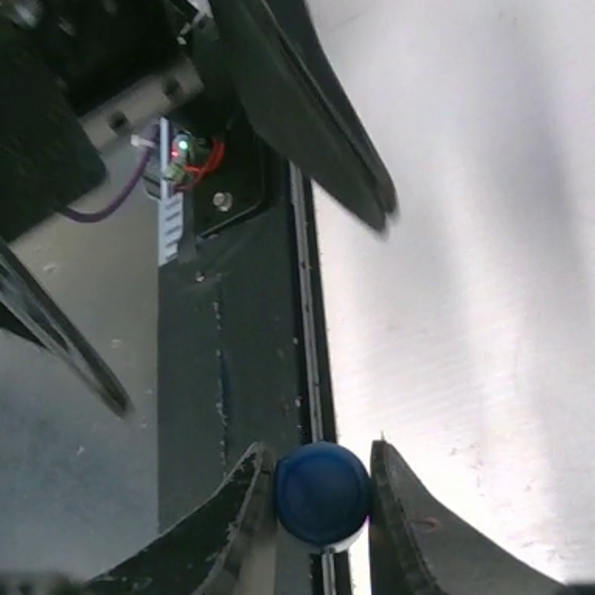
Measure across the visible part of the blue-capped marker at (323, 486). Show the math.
Physical size ~ 2.2 cm
Edge pixels: (323, 443), (323, 552)
Apparent size = 552 - 443 = 109 px
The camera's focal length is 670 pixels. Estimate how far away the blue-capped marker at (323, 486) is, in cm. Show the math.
Depth = focal length * physical size / apparent size = 670 * 2.2 / 109 = 13.5 cm
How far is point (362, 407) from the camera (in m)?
0.378
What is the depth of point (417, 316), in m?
0.368
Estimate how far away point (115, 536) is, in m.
0.487
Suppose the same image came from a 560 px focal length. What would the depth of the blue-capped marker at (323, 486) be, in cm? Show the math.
Depth = focal length * physical size / apparent size = 560 * 2.2 / 109 = 11.3 cm
